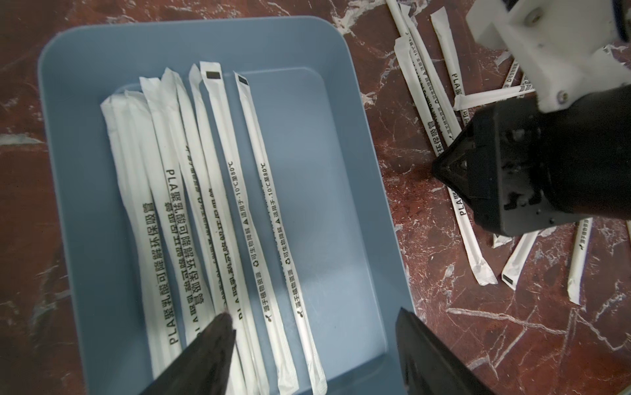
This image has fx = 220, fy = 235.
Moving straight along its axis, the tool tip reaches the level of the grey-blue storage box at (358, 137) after 114 millimeters.
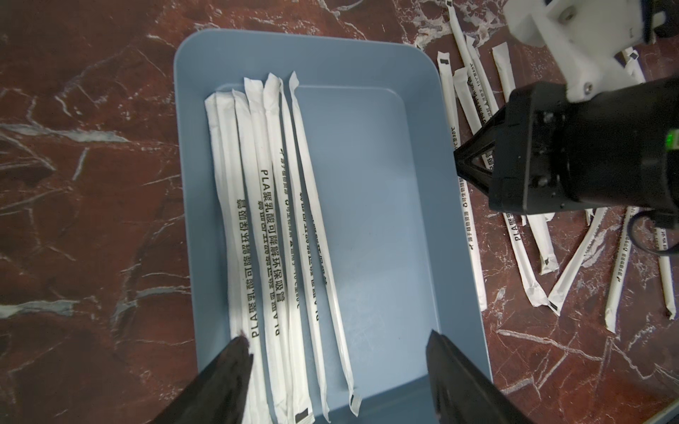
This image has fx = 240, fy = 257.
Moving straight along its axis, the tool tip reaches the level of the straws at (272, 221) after 89 millimeters.
